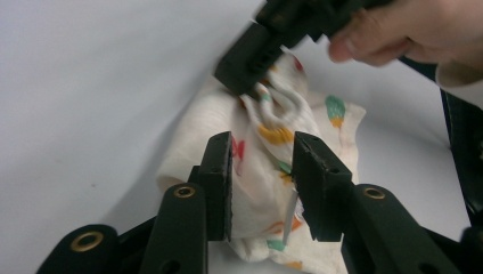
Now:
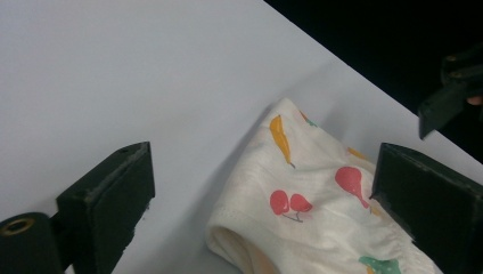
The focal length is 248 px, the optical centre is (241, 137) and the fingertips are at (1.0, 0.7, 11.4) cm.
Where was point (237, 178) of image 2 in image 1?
[183, 128]
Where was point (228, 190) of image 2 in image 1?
[175, 140]
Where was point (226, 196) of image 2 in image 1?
[173, 146]
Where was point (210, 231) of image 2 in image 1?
[157, 181]
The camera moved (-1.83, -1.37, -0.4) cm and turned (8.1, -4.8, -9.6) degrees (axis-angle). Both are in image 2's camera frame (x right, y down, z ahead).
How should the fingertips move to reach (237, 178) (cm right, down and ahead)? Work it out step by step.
In image 1: (183, 128)
Lens distortion: small
With the camera's turn undone = (183, 128) rotated by (-8.1, 4.8, 9.6) degrees = (204, 155)
Disparity in x = 204 - 237 = -33 px
Pixels from centre = 204 - 241 = -37 px
Depth = (focal length × move right - pixels from centre × move ahead) / disparity = (248 × (-1.83) - (-37) × (-0.4)) / (-33) = (-453.84 - 14.8) / (-33) = -468.64 / (-33) = 14.2 cm
Right of the camera = (x - centre x) × depth / focal length = (237 - 241) × 14.2 / 248 = -0.2 cm
Down from the camera = (y - centre y) × depth / focal length = (178 - 137) × 14.2 / 248 = 2.3 cm
Offset = (right, down, depth) - fingertips = (-0.2, 2.3, 14.2) - (1.0, 0.7, 11.4) = (-1.2, 1.6, 2.8) cm
Would closing now pinch that exact spot? no
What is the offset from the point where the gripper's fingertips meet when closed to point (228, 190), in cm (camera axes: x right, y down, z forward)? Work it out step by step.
In image 1: (175, 140)
Lens distortion: small
With the camera's turn undone = (175, 140) rotated by (-8.1, 4.8, 9.6) degrees = (194, 166)
Disparity in x = 194 - 228 = -34 px
Pixels from centre = 194 - 241 = -47 px
Depth = (focal length × move right - pixels from centre × move ahead) / disparity = (248 × (-1.83) - (-47) × (-0.4)) / (-34) = (-453.84 - 18.8) / (-34) = -472.64 / (-34) = 13.9 cm
Right of the camera = (x - centre x) × depth / focal length = (228 - 241) × 13.9 / 248 = -0.7 cm
Down from the camera = (y - centre y) × depth / focal length = (190 - 137) × 13.9 / 248 = 3.0 cm
Offset = (right, down, depth) - fingertips = (-0.7, 3.0, 13.9) - (1.0, 0.7, 11.4) = (-1.7, 2.3, 2.5) cm
Would closing now pinch that exact spot? no
